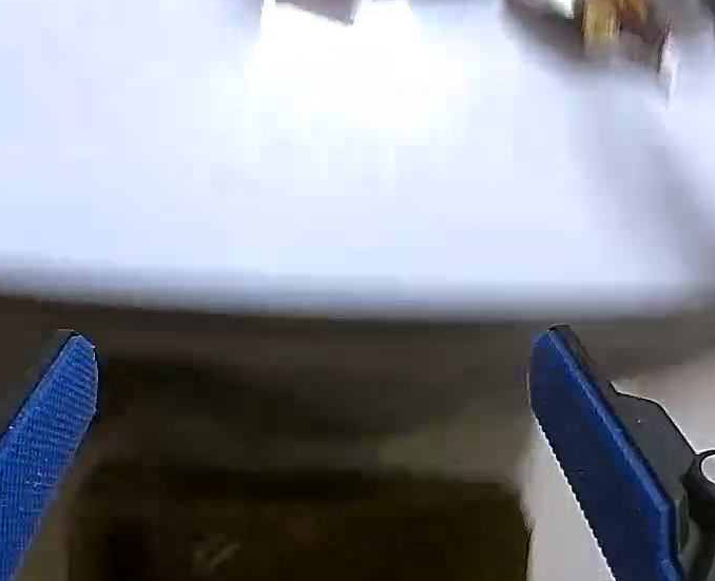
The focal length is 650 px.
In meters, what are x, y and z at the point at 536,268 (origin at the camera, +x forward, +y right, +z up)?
(0.207, 0.059, 0.006)

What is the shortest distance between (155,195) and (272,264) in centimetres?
3.8

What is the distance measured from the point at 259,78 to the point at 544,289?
0.374 ft

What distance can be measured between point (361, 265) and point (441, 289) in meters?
0.03

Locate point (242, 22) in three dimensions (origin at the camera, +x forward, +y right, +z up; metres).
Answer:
(0.192, -0.037, 0.085)

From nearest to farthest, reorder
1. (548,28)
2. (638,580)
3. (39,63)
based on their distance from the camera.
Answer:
(638,580) → (39,63) → (548,28)

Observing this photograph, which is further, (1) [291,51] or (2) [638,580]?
(1) [291,51]

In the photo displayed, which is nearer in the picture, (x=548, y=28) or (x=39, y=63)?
(x=39, y=63)

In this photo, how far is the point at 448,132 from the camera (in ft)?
0.68

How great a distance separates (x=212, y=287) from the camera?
0.17 meters

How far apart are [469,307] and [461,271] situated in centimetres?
1.2

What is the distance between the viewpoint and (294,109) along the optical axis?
192mm

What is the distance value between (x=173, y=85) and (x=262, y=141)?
0.105 feet

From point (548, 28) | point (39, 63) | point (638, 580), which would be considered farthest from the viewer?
point (548, 28)

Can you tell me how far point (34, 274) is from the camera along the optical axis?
15.9 centimetres

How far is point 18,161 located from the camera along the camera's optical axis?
0.16 meters

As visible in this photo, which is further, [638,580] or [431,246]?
[431,246]

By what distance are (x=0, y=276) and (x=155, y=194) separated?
1.97 inches

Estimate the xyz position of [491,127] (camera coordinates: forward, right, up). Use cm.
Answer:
(21.3, 4.7, 5.5)

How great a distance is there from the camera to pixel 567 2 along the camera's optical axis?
231mm

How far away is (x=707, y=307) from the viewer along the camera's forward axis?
233 millimetres

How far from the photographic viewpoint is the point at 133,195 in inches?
6.74

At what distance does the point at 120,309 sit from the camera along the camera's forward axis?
172 millimetres
